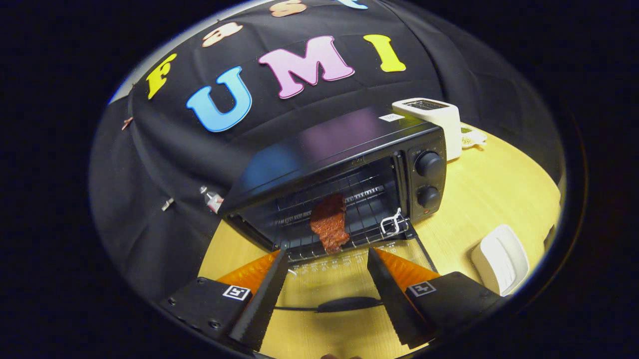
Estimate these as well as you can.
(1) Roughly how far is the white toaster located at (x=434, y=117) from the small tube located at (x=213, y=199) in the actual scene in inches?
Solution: 27.9
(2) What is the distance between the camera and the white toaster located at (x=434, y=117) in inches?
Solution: 10.5
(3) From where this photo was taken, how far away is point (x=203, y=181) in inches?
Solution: 29.1
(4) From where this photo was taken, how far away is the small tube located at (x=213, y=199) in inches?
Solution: 19.1
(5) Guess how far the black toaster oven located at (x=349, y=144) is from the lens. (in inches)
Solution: 7.6
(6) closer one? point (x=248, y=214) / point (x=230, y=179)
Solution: point (x=248, y=214)
